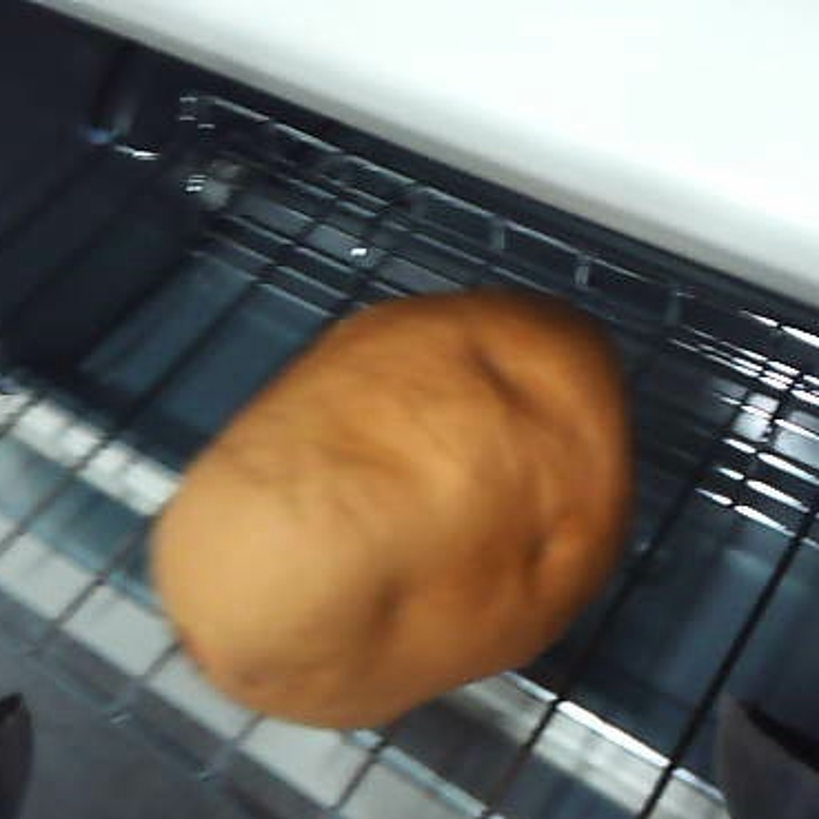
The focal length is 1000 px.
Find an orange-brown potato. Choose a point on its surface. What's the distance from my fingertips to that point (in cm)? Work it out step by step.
Where the fingertips would meet: at (392, 722), depth ≈ 13.4 cm
Orange-brown potato: at (402, 520), depth ≈ 14.3 cm
Forward = object depth − fingertip depth = 14.3 − 13.4 = 0.9 cm
Right of the fingertips ≈ 0.2 cm
Down from the fingertips ≈ -2.7 cm
Distance = √(forward² + right² + down²) = √(0.9² + 0.2² + (-2.7)²) = 2.9 cm
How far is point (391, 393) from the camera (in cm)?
14.8
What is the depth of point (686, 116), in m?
0.08
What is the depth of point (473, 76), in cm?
8.5
